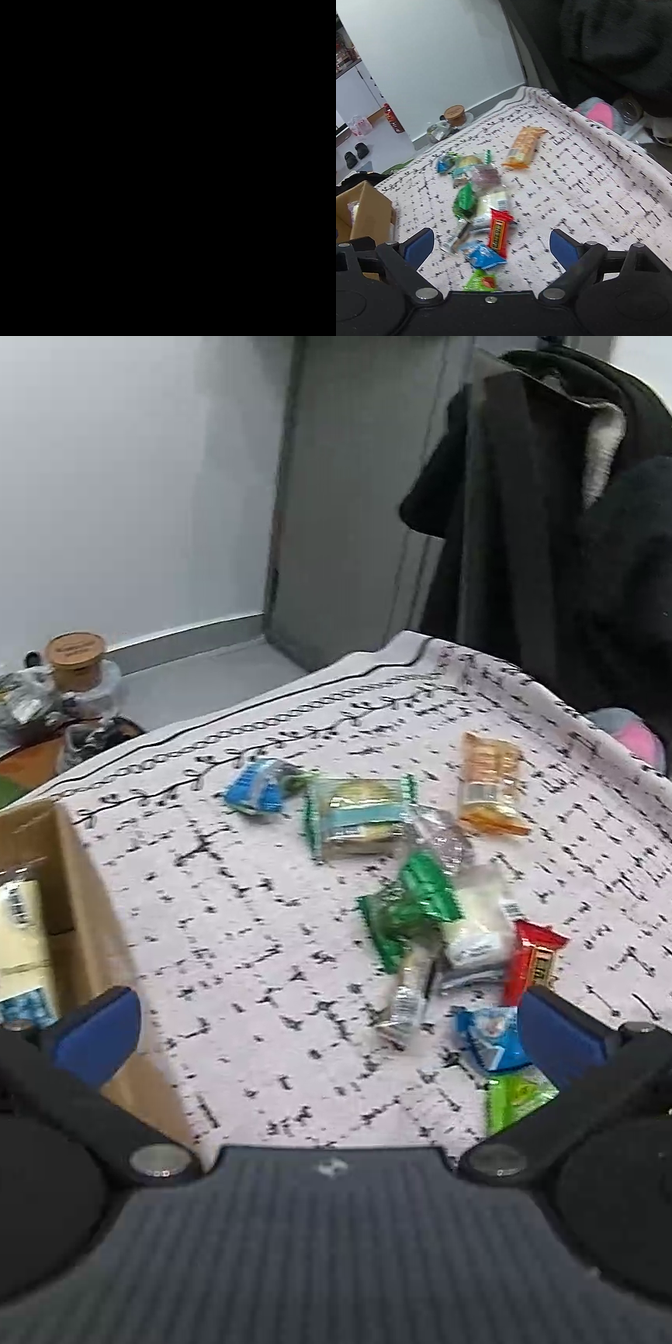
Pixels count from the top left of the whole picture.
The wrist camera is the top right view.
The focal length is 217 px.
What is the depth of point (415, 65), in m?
1.152
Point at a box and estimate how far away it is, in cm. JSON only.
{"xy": [368, 211], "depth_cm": 32.6}
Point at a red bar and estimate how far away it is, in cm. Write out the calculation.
Location: (499, 229)
Endpoints: (496, 252), (502, 211)
Size in pixels = sqrt((502 - 496)^2 + (252 - 211)^2) = 41 px
Physical size ≈ 5.5 cm
Distance = focal length * physical size / size in pixels = 217 * 5.5 / 41 = 29.1 cm
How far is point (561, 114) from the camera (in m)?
0.384
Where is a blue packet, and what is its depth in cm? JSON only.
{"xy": [483, 256], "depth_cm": 26.2}
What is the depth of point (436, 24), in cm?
102.7
